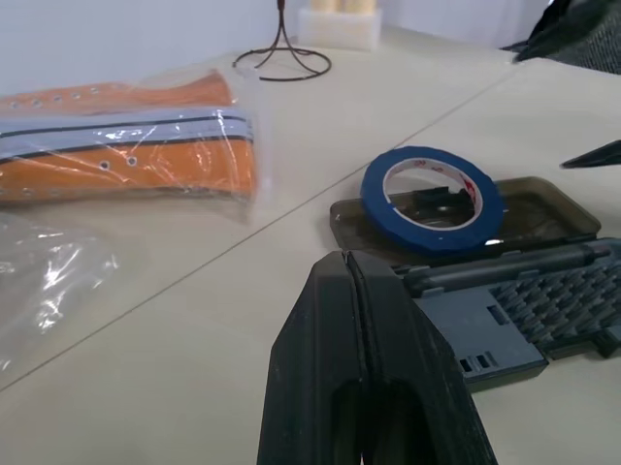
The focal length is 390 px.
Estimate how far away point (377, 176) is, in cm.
31.4
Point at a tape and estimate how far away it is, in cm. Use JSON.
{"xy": [388, 207], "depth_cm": 29.1}
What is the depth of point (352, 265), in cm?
8.1
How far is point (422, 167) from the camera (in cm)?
33.2
